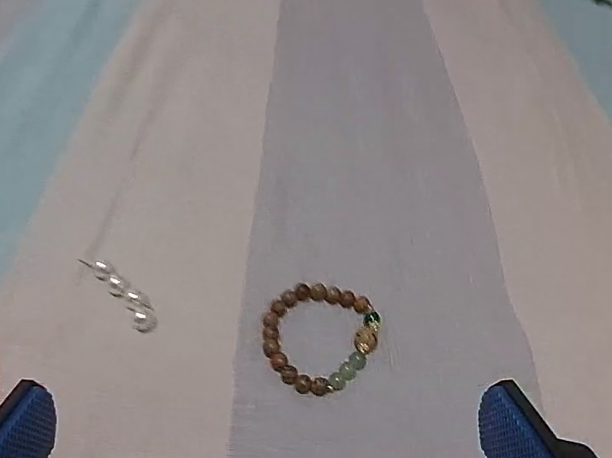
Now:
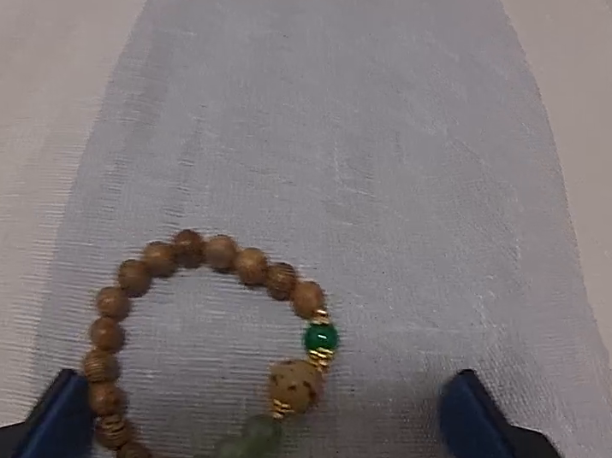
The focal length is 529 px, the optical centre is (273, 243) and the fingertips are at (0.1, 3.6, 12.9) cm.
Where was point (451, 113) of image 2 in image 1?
[440, 223]
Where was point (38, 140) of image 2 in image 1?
[219, 234]
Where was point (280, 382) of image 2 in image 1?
[360, 337]
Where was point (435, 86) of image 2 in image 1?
[431, 205]
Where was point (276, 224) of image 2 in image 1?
[352, 276]
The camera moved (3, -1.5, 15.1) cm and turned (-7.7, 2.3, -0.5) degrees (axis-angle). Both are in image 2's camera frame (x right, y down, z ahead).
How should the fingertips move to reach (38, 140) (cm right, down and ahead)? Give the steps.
Same point in image 1: (219, 234)
Lens distortion: too large to triangulate
Depth ≈ 15.1 cm
Right of the camera ≈ -7.3 cm
Down from the camera ≈ -3.2 cm
From the fingertips = (right, down, depth) - fingertips = (-7.3, -3.2, 15.1) - (0.1, 3.6, 12.9) = (-7.4, -6.8, 2.2) cm
Between the fingers? no
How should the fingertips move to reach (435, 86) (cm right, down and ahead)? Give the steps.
Same point in image 1: (431, 205)
Lens distortion: too large to triangulate
Depth ≈ 16.2 cm
Right of the camera ≈ 5.3 cm
Down from the camera ≈ -5.1 cm
From the fingertips = (right, down, depth) - fingertips = (5.3, -5.1, 16.2) - (0.1, 3.6, 12.9) = (5.2, -8.7, 3.3) cm
Between the fingers? no
